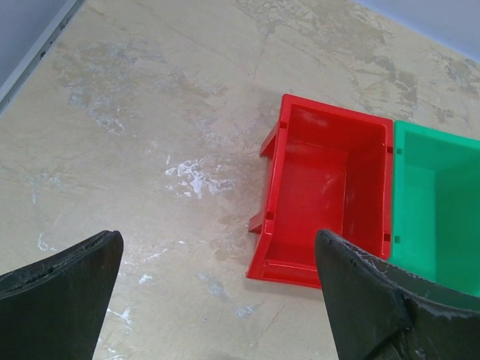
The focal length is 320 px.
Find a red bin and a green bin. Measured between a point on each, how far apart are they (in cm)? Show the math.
Red bin: at (327, 146), depth ≈ 38.6 cm
Green bin: at (448, 239), depth ≈ 37.0 cm
Difference across the image ≈ 17.5 cm
Depth difference = 38.6 - 37.0 = 1.6 cm
Distance = √(difference across the image² + depth difference²) = √(17.5² + 1.6²) = 17.6 cm
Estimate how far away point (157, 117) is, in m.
0.374
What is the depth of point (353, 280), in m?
0.102
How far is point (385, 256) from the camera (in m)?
0.291
